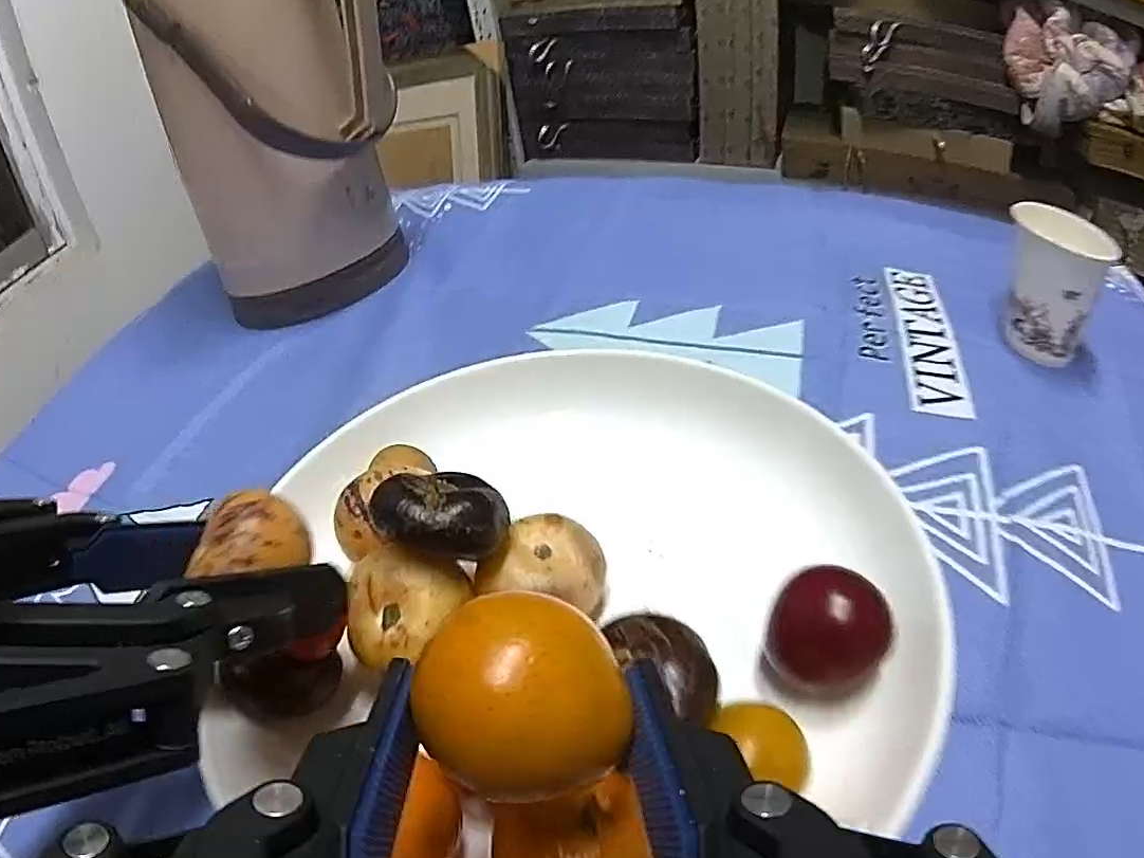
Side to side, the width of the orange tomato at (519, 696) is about 0.035 meters.
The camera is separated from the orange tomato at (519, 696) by 0.098 meters.
